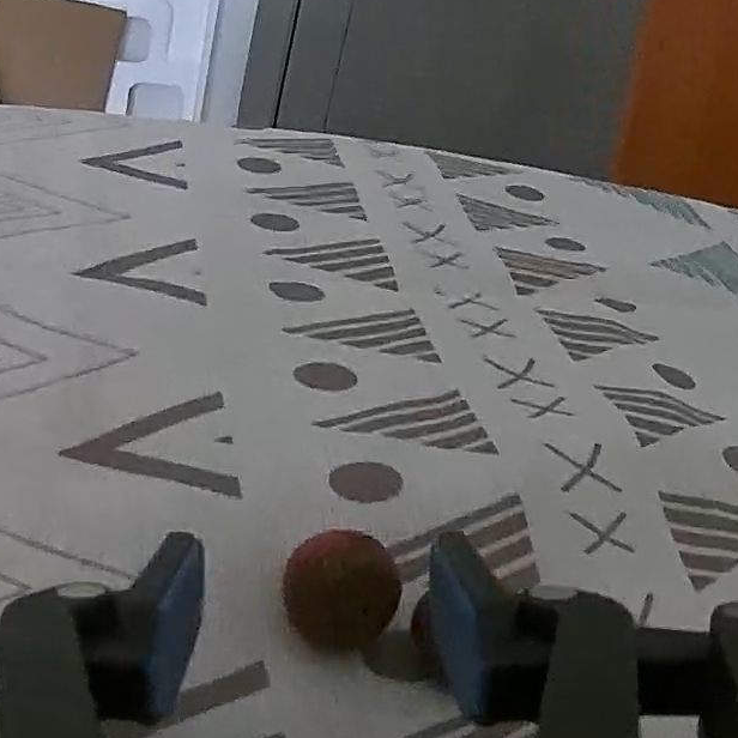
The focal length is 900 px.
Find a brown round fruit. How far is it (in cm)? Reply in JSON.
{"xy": [339, 578], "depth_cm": 17.9}
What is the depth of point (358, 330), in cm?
28.4
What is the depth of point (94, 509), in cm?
20.1
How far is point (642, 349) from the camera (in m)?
0.307
